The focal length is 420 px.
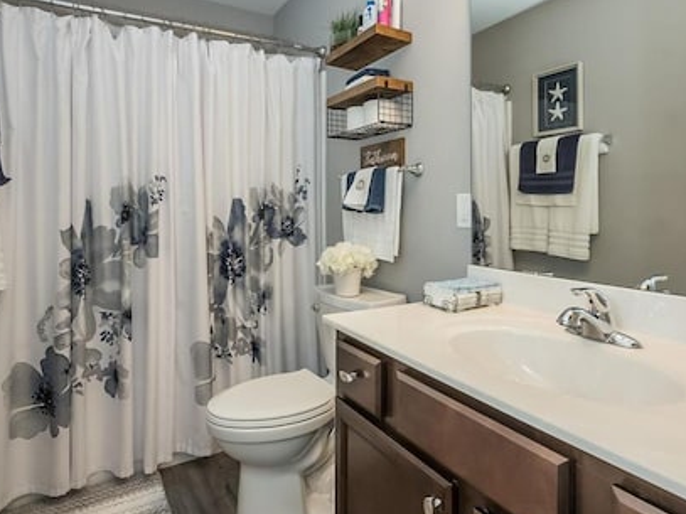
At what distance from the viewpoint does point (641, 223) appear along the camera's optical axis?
1038 millimetres

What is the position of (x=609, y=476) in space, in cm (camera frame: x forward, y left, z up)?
(59, -34, -28)

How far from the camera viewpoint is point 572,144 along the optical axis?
3.80 ft

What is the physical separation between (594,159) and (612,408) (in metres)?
0.70

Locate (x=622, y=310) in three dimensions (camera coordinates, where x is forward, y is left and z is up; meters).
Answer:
(1.07, -0.67, -0.12)

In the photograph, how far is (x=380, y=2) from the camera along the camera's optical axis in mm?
1563

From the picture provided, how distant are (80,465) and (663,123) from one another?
88.6 inches

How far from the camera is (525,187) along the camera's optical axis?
1.30 meters

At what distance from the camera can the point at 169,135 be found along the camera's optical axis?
1.81 metres

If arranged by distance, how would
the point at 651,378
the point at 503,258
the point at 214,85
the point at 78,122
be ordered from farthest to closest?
the point at 214,85 → the point at 78,122 → the point at 503,258 → the point at 651,378

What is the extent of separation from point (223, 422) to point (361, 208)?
95 cm

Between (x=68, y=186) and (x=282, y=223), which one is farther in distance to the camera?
(x=282, y=223)

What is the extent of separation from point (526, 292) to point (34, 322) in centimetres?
179

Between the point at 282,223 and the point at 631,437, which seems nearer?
the point at 631,437

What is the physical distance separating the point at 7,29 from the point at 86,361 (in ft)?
4.39

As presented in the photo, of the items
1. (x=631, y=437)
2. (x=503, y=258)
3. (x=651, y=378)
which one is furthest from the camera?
(x=503, y=258)

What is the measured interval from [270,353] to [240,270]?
450mm

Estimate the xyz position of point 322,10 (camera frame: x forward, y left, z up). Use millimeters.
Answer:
(2159, 114, 1333)

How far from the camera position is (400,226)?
1742 millimetres

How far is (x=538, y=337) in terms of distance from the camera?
107cm

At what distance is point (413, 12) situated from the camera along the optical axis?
1.58 meters

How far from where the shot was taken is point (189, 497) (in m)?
1.79
